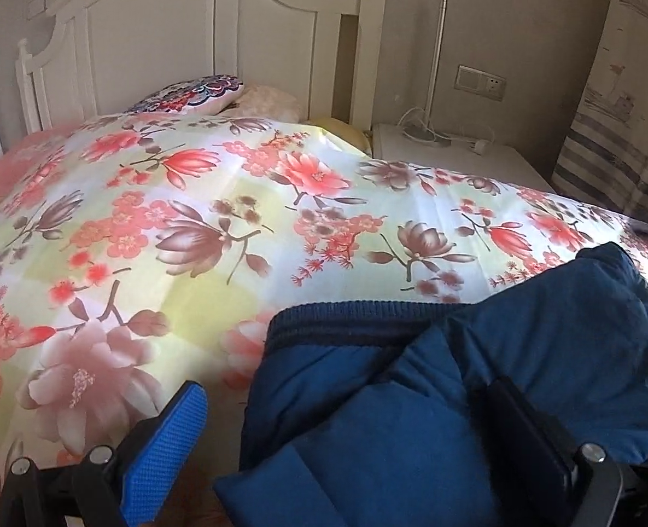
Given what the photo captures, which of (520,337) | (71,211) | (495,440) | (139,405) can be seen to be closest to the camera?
(495,440)

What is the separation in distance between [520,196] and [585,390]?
0.356 m

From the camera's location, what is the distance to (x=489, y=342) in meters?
0.108

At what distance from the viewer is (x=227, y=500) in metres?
0.073

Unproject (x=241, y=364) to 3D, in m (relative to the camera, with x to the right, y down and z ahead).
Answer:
(-0.046, 0.055, 0.178)

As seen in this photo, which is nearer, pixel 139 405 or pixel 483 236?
pixel 139 405

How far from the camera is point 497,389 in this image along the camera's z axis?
0.093 meters

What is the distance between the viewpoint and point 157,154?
280 mm

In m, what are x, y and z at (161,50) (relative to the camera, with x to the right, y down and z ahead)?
(-0.552, -0.723, 0.874)

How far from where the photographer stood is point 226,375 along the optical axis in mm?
169

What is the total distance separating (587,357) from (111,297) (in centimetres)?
23.8

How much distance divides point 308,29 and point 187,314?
987 mm

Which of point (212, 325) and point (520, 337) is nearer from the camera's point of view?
point (520, 337)

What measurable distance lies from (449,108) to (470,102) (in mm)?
79

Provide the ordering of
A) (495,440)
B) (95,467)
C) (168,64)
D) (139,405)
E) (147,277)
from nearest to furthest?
(95,467)
(495,440)
(139,405)
(147,277)
(168,64)

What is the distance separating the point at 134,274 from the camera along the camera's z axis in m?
0.181

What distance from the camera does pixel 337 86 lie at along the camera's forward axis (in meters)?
0.957

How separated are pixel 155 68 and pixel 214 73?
8.95 inches

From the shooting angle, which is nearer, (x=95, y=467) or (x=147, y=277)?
(x=95, y=467)

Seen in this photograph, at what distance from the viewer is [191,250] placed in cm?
21.1

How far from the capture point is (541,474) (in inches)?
2.44

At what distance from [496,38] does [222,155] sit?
3.333 ft

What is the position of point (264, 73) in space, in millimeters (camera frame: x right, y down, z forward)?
(-194, -603, 936)
